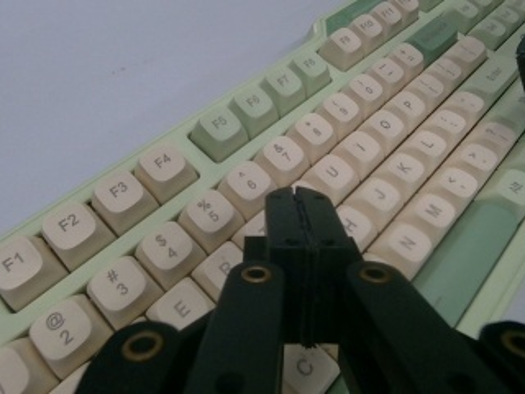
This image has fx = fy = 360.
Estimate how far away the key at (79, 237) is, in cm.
12.0
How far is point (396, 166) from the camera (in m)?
0.146
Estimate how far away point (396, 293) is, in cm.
6.3
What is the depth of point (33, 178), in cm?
17.4
